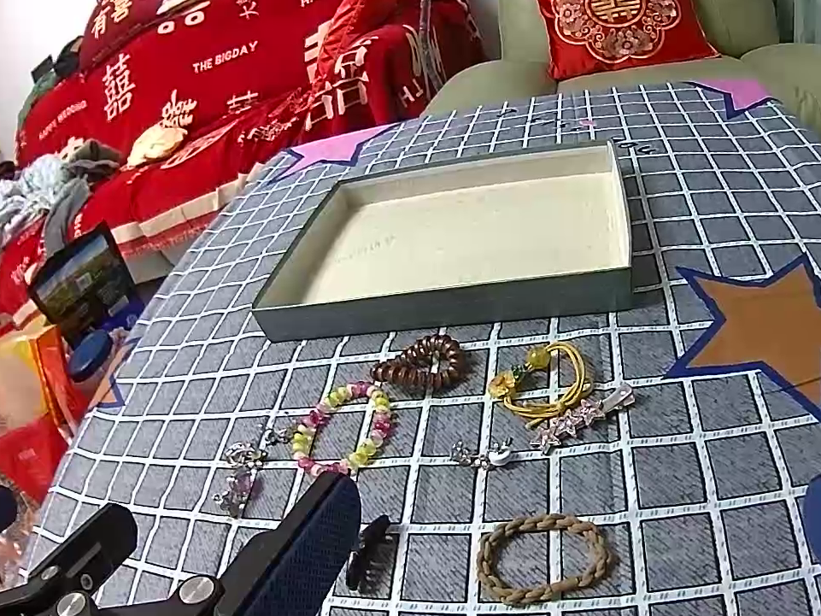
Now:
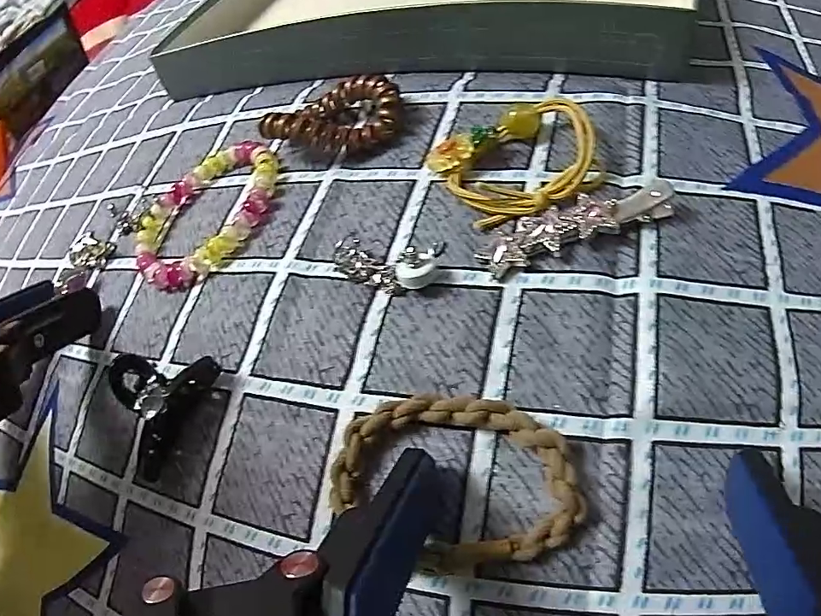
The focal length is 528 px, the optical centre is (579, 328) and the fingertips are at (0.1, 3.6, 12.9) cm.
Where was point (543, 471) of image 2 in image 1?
[587, 543]
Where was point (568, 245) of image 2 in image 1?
[580, 430]
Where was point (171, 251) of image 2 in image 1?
[321, 456]
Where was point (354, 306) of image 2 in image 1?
[466, 479]
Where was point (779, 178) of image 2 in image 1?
[696, 362]
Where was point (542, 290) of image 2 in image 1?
[570, 456]
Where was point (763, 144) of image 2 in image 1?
[685, 342]
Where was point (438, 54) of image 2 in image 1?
[475, 314]
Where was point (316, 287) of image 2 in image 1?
[439, 471]
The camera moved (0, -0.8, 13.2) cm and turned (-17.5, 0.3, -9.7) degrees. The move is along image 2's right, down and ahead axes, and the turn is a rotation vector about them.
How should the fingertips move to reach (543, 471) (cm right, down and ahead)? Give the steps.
Match in image 1: (587, 543)
Lens distortion: too large to triangulate
Depth by eye ≈ 12.4 cm
Right of the camera ≈ -0.9 cm
Down from the camera ≈ 3.5 cm
From the fingertips = (right, down, depth) - fingertips = (-0.9, 3.5, 12.4) - (0.1, 3.6, 12.9) = (-1.0, -0.1, -0.5) cm
Is that point where the fingertips would close? yes
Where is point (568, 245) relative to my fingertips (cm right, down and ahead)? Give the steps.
Match in image 1: (580, 430)
Lens distortion: too large to triangulate
Depth by eye ≈ 15.9 cm
Right of the camera = (x - centre x) · depth / focal length = (568 - 579) · 15.9 / 528 = -0.3 cm
Down from the camera = (y - centre y) · depth / focal length = (245 - 328) · 15.9 / 528 = -2.5 cm
From the fingertips = (right, down, depth) - fingertips = (-0.3, -2.5, 15.9) - (0.1, 3.6, 12.9) = (-0.4, -6.1, 3.0) cm
Is that point where the fingertips would close? no
